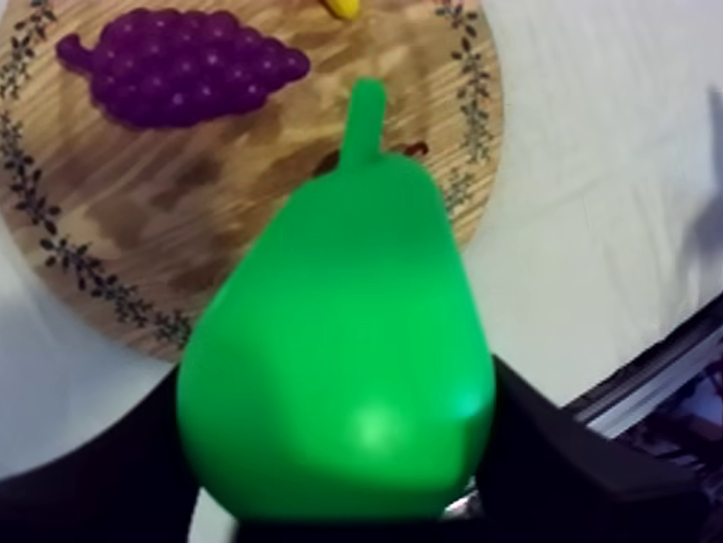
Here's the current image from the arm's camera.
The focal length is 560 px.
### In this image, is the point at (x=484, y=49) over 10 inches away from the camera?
yes

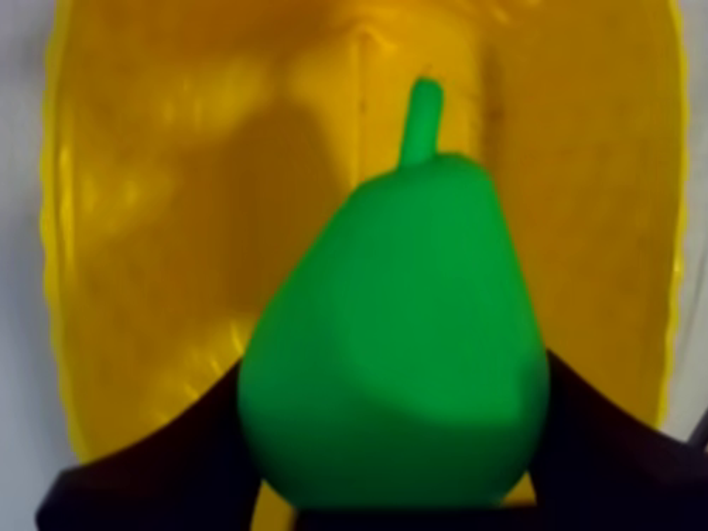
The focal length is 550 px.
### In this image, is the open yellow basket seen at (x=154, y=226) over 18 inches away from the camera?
no

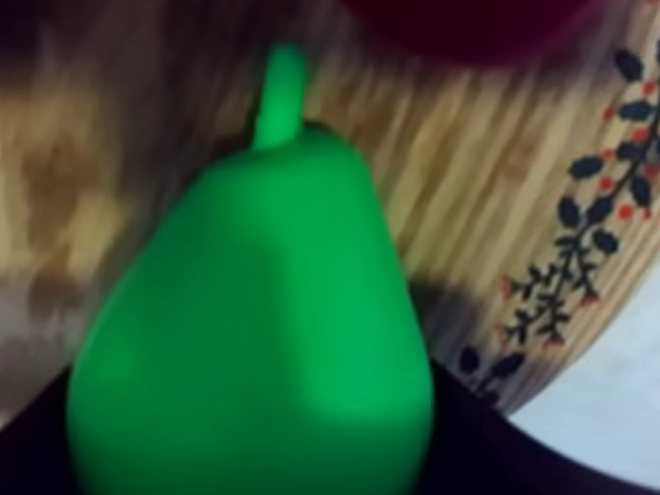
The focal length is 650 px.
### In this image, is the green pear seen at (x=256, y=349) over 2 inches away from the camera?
yes

